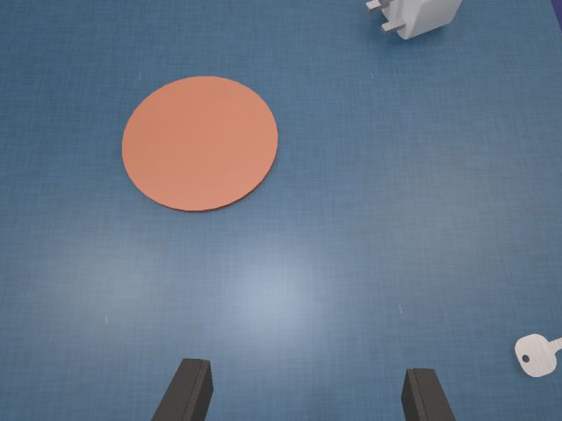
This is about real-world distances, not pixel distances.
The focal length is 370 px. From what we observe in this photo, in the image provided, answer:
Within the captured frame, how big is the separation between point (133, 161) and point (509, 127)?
0.24 metres

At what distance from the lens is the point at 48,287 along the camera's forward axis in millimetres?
213

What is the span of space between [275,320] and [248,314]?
1.5cm

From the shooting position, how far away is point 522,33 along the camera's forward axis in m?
0.27

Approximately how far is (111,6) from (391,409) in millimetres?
324

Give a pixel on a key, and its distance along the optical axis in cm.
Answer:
(546, 350), 19.0 cm

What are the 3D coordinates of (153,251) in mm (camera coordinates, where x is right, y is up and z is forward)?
(-73, -23, 219)

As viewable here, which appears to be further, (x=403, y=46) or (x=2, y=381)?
(x=403, y=46)

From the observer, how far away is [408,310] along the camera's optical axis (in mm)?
203

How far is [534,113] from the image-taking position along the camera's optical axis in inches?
9.61

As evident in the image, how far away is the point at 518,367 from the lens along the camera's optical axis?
0.19 meters

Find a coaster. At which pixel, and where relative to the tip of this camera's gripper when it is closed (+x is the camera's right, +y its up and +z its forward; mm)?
(200, 144), offset (-58, 95, 119)

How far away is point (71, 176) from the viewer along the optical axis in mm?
236

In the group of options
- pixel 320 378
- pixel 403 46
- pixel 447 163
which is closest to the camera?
pixel 320 378

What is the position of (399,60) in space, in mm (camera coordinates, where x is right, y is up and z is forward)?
(86, 108, 262)

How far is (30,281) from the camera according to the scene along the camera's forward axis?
8.46 inches

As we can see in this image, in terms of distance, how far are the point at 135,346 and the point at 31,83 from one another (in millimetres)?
189

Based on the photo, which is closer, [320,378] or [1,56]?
[320,378]

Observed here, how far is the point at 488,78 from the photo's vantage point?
10.04 inches
